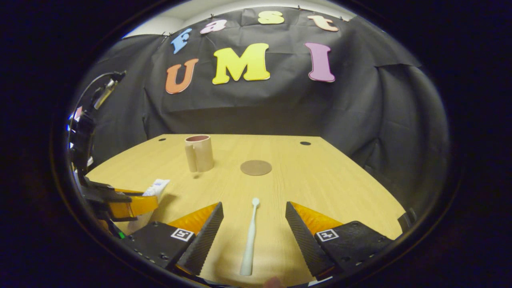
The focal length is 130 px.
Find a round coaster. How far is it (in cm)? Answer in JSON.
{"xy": [253, 167], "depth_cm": 33.6}
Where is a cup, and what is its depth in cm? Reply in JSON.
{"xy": [198, 142], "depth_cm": 27.9}
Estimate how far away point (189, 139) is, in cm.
31.4
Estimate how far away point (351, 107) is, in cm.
52.7
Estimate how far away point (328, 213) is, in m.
0.163
